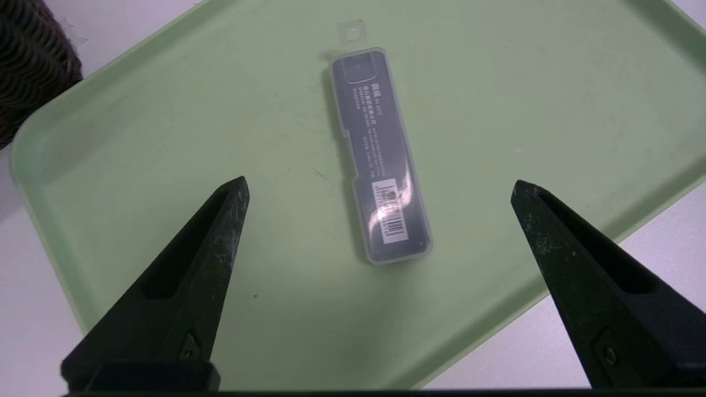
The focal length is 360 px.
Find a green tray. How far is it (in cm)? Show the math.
Pixel: (221, 111)
Edges: (22, 194), (684, 194)
Span in pixels = 684 − 22 = 662 px
True span ≈ 38.4 cm
Depth = focal length × true span / span in pixels = 360 × 38.4 / 662 = 20.9 cm
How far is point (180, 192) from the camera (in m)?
0.22
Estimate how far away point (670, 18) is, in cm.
20.6
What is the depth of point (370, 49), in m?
0.21
